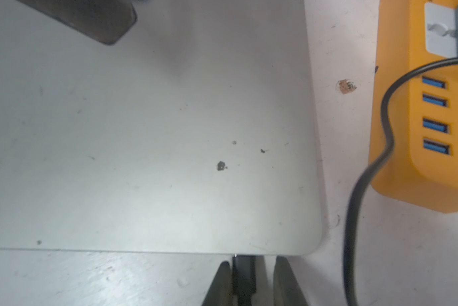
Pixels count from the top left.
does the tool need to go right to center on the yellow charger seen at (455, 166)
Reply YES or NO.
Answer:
YES
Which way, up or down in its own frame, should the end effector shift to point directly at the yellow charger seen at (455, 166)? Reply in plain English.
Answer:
Move the gripper up.
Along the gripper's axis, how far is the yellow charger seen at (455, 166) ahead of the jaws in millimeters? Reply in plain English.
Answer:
Approximately 14 mm.
